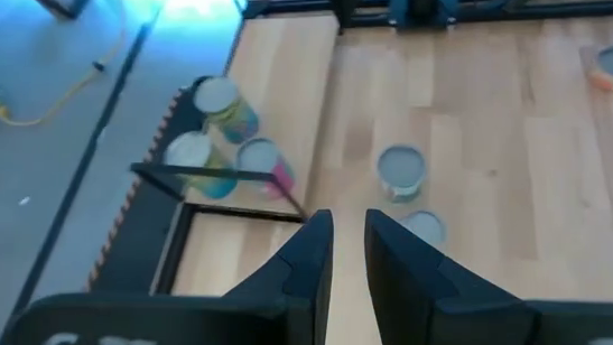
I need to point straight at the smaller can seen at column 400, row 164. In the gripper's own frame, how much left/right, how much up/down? Right: 11.1cm and down: 12.0cm
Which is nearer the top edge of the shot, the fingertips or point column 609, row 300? The fingertips
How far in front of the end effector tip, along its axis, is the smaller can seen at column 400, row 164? Approximately 37.7cm
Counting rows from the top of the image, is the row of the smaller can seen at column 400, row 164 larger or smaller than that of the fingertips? Smaller
